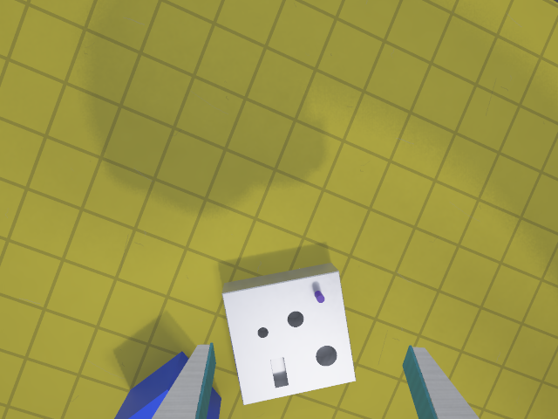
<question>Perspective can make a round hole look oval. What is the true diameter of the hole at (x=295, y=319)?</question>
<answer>0.9 cm</answer>
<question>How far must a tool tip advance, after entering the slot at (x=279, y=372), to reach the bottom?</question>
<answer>0.7 cm</answer>
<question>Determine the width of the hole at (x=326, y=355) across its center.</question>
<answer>1.2 cm</answer>
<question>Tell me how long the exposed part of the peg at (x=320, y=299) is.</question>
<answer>0.8 cm</answer>
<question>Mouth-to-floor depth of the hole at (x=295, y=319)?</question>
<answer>1.2 cm</answer>
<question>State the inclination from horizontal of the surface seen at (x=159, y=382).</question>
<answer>90 degrees</answer>
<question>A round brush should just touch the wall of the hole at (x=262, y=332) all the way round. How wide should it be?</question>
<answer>0.6 cm</answer>
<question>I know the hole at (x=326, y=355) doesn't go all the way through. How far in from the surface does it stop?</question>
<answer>1.0 cm</answer>
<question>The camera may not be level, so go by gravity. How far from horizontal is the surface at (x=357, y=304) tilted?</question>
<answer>0 degrees</answer>
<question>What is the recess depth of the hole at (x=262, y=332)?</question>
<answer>0.9 cm</answer>
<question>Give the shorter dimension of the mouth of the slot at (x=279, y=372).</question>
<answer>0.7 cm</answer>
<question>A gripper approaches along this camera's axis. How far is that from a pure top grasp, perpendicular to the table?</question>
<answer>7 degrees</answer>
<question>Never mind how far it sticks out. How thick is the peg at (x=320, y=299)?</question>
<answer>0.4 cm</answer>
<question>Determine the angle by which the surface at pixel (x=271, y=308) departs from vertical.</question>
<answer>90 degrees</answer>
